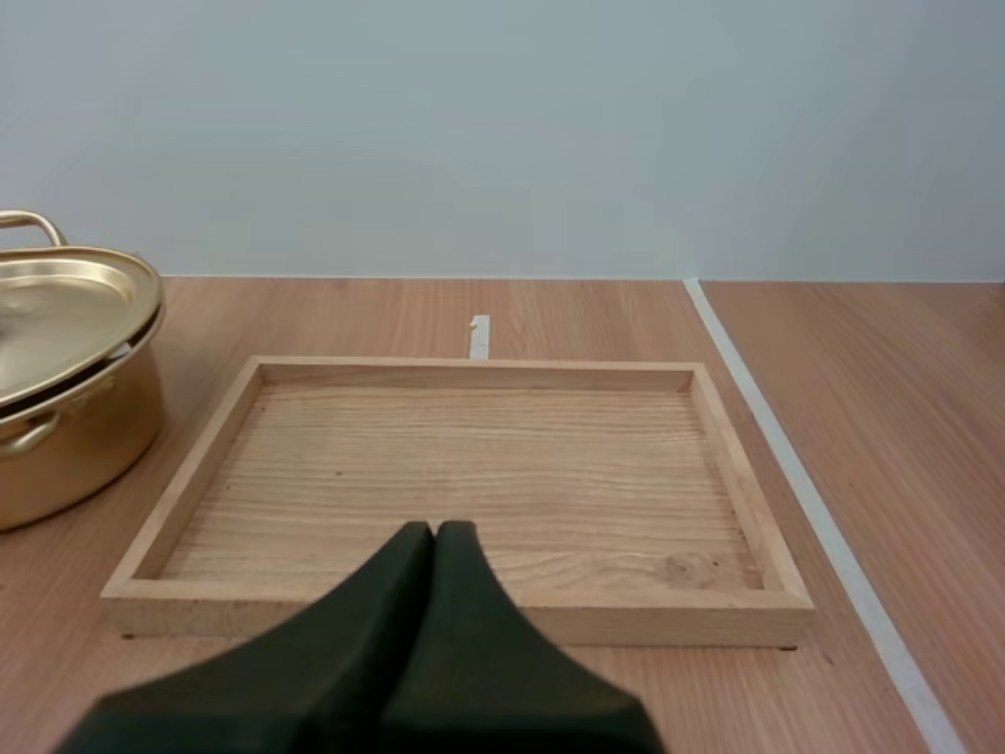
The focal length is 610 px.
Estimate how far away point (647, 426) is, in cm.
32.3
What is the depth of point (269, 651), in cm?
6.4
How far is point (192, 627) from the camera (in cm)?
22.9
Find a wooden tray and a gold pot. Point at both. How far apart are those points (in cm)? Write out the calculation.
Wooden tray: at (605, 483), depth ≈ 28.9 cm
Gold pot: at (82, 310), depth ≈ 29.4 cm
Gap across the image ≈ 26.6 cm
Depth gap = 29.4 - 28.9 = 0.5 cm
Straight-line distance = sqrt(gap across the image^2 + depth gap^2) = sqrt(26.6^2 + 0.5^2) = 26.6 cm
